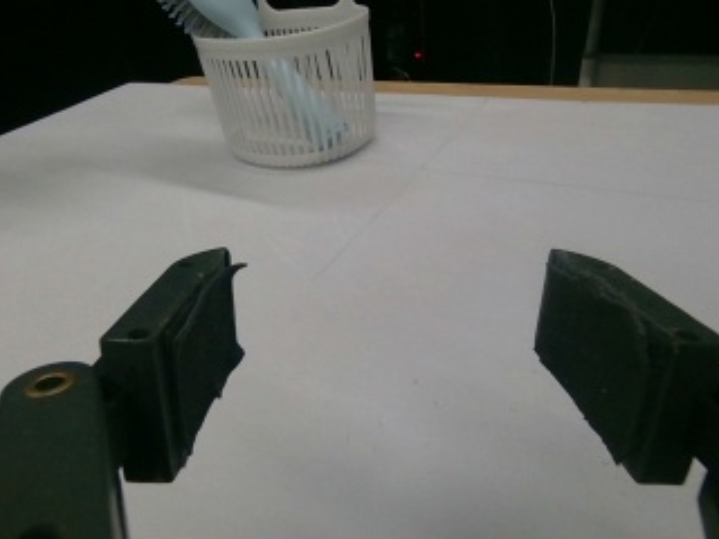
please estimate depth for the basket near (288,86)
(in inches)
roughly 12.5 inches
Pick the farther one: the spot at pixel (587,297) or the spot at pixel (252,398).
the spot at pixel (252,398)
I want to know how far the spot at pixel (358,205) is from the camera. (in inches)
roughly 12.2 inches
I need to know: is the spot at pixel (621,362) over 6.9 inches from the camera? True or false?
false
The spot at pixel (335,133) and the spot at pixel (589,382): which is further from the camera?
the spot at pixel (335,133)
